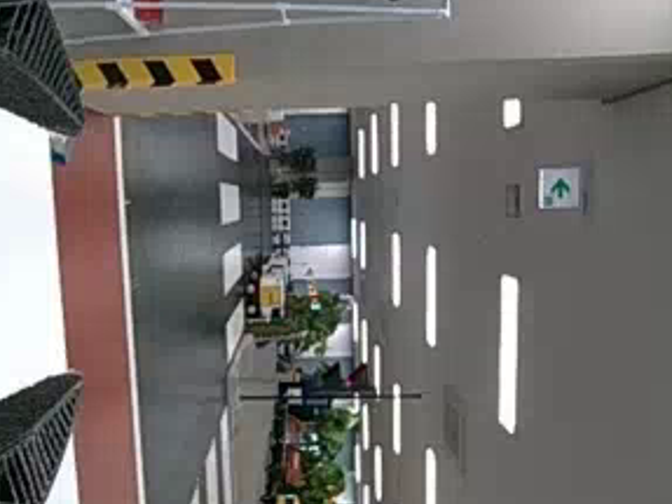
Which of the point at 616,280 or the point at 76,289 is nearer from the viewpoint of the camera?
the point at 76,289

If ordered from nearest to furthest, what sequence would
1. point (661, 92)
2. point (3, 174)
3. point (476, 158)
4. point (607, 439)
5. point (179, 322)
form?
point (3, 174) → point (661, 92) → point (607, 439) → point (179, 322) → point (476, 158)

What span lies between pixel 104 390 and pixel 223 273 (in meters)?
4.066

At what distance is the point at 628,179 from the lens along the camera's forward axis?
2729 millimetres

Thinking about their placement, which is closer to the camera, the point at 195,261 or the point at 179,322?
the point at 179,322

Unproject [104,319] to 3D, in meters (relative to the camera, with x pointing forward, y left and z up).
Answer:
(2.591, 1.241, -0.364)

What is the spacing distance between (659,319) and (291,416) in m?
12.328

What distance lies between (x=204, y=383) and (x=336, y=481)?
21.969ft

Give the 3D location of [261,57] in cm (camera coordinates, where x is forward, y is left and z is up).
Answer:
(196.5, 29.7, 76.3)

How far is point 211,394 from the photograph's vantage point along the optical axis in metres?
5.592

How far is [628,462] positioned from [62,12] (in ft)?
11.185

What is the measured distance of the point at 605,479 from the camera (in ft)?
9.859

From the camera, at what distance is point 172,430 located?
385.4cm

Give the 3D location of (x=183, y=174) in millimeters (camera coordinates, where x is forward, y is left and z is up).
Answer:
(4554, 1408, 713)

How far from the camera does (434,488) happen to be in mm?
6763

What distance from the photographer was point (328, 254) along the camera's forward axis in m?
11.824

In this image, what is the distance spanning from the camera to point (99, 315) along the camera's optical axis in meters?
2.544

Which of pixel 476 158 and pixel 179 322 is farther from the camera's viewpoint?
pixel 476 158

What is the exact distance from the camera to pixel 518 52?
201.2cm

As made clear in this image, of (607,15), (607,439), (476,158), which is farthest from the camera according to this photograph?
(476,158)

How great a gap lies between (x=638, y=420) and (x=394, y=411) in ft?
23.299

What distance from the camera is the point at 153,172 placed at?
3.593 meters

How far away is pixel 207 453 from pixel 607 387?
12.643 ft
